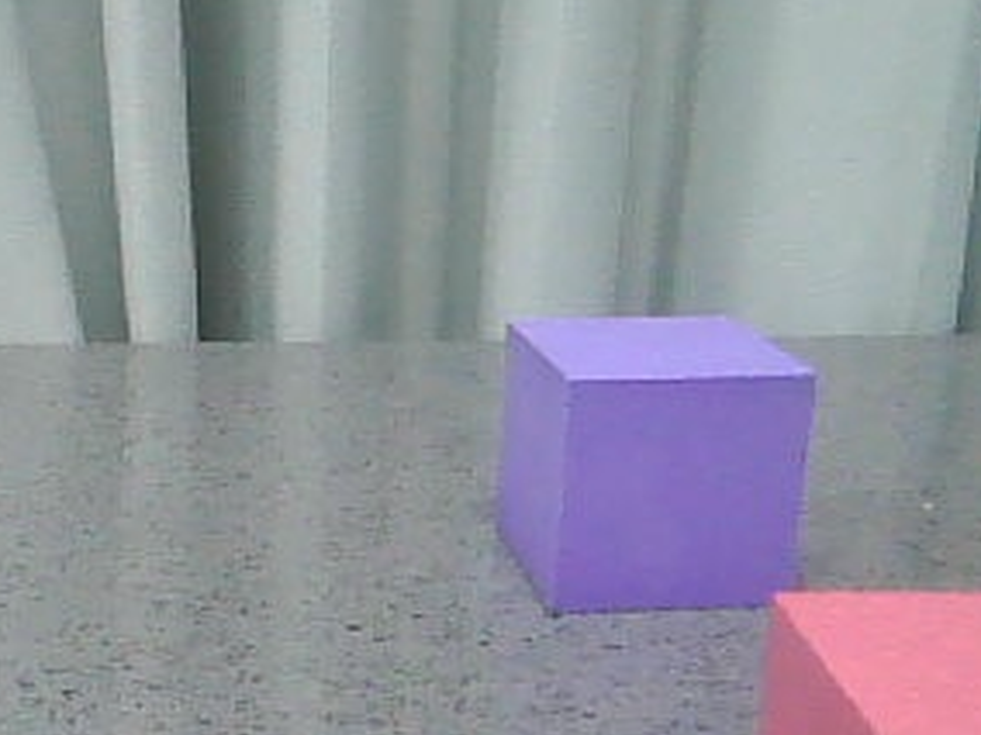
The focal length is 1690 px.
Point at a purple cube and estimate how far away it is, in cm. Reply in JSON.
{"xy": [651, 433], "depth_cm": 39.8}
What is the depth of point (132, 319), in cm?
66.0
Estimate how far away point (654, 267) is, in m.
0.711
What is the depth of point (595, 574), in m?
0.410
